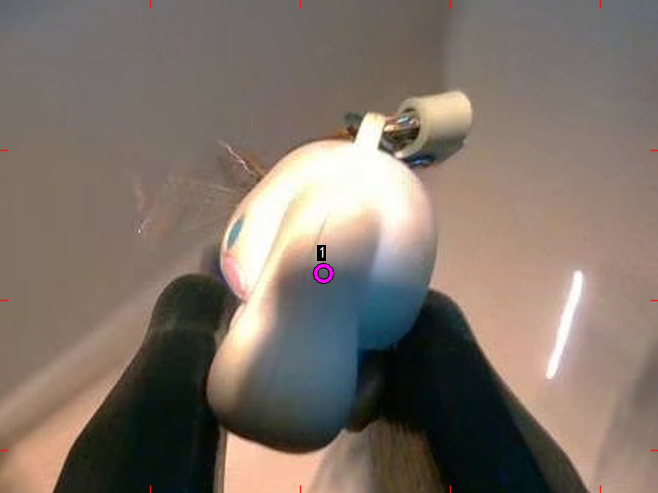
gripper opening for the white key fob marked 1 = 2.5 centimetres
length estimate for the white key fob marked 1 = 3.8 centimetres
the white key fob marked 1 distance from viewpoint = 6.9 centimetres
